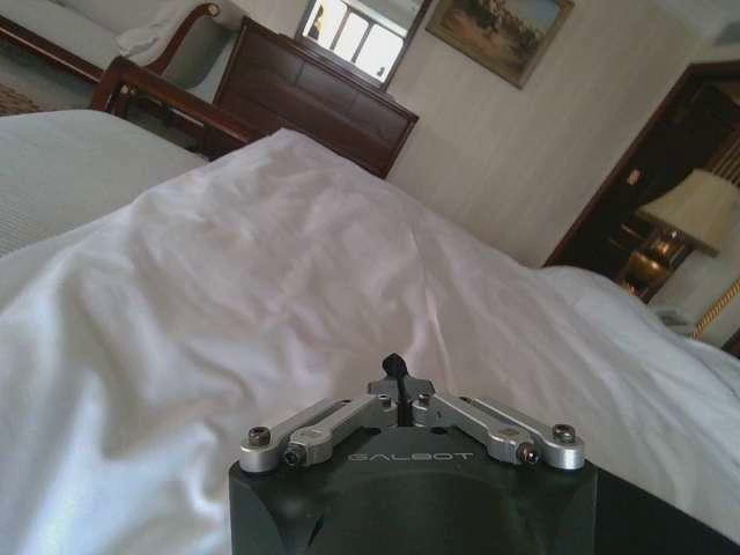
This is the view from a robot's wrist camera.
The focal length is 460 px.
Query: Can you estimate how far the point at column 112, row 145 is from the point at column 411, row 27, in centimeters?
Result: 253.8 centimeters
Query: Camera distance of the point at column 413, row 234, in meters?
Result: 1.012 meters
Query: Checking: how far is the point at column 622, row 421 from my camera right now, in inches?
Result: 27.4 inches
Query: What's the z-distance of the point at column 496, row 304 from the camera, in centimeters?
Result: 88.1 centimeters
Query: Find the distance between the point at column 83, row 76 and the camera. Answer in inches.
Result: 99.7 inches
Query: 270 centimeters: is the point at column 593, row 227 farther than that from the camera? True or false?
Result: True
